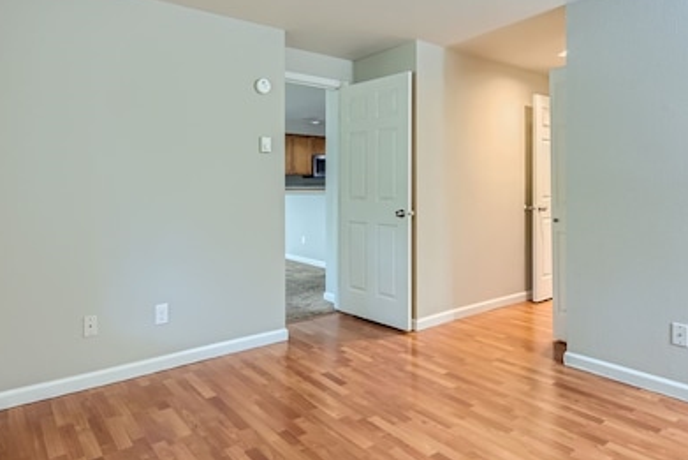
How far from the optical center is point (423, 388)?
109 inches

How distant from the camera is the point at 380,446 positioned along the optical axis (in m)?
2.14

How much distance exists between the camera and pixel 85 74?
2.39m

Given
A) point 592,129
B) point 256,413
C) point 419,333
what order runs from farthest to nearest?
1. point 419,333
2. point 592,129
3. point 256,413

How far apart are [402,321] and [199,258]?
66.7 inches

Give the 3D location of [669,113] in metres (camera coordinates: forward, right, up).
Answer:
(2.66, 1.73, 0.64)

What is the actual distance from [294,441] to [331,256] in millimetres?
2429

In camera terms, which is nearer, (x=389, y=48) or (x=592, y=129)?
(x=592, y=129)

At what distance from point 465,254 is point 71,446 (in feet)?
10.3

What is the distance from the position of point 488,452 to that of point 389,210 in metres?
2.01

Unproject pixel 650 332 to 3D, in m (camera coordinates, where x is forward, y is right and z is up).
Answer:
(2.85, 1.66, -0.54)

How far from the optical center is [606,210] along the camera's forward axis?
2.94 metres

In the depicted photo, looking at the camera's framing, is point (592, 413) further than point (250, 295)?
No

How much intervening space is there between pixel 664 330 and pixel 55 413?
10.5 ft

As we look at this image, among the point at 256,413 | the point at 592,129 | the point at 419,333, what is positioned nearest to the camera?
the point at 256,413

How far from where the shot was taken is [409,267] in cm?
374

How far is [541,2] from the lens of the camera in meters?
2.88

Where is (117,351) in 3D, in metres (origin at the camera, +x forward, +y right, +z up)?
(2.67, -1.32, -0.69)

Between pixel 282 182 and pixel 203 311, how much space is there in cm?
102

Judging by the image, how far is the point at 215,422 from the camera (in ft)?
7.53

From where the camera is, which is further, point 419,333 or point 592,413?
point 419,333

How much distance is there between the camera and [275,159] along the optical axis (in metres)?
3.28

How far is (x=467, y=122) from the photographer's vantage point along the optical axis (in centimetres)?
406
